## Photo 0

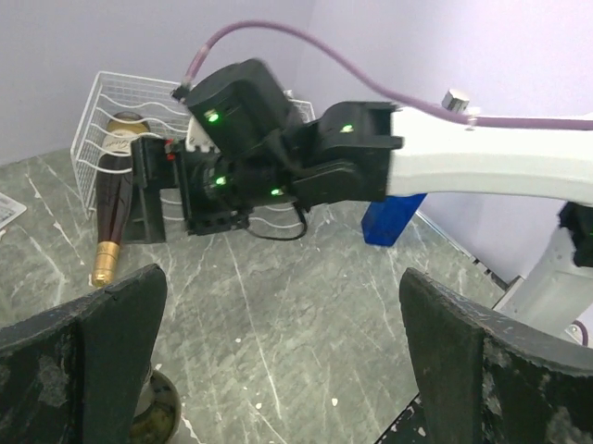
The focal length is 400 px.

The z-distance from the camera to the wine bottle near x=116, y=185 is 62.2cm.
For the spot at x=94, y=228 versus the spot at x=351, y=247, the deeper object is the spot at x=351, y=247.
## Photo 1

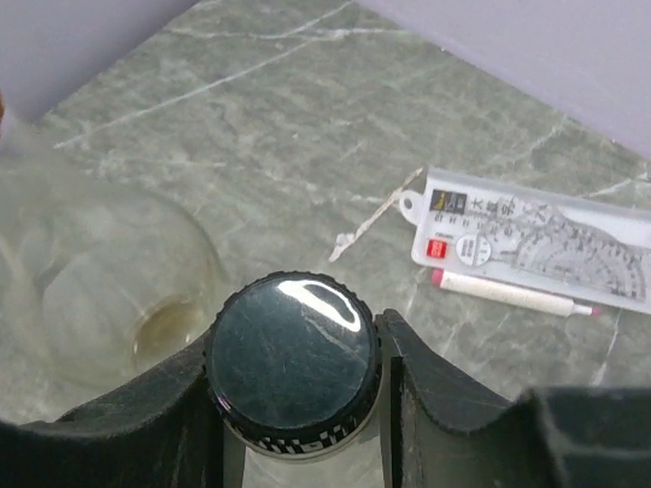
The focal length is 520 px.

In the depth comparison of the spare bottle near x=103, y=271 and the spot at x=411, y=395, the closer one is the spot at x=411, y=395.
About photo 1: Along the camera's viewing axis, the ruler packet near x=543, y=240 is 36.5cm out.
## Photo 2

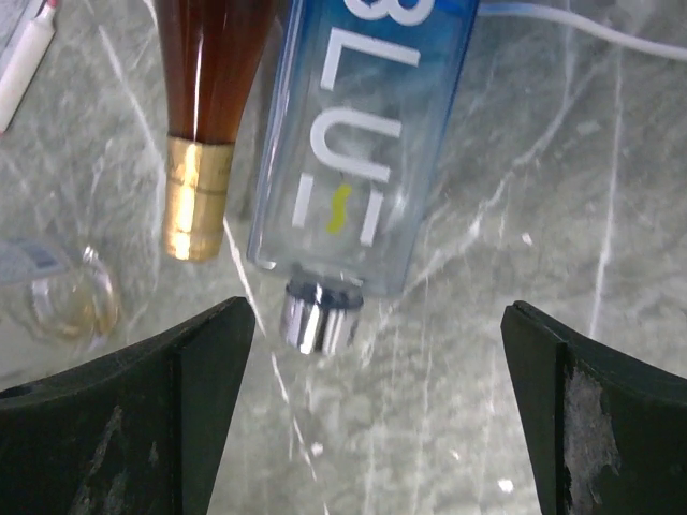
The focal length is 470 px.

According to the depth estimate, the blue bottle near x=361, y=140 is 15.7cm from the camera.
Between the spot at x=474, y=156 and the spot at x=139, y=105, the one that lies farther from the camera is the spot at x=139, y=105.
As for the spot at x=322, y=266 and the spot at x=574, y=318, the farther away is the spot at x=574, y=318.
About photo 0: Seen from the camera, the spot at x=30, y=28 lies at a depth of 57.1cm.
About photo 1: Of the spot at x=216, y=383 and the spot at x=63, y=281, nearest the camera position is the spot at x=216, y=383.
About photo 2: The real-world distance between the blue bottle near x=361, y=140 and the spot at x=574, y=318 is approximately 13.0cm.
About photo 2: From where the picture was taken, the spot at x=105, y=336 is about 34.7cm away.
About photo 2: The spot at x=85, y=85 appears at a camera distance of 30.9cm.
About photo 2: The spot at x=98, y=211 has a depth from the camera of 32.6cm.
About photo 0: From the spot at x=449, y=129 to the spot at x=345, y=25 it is 66.7cm.
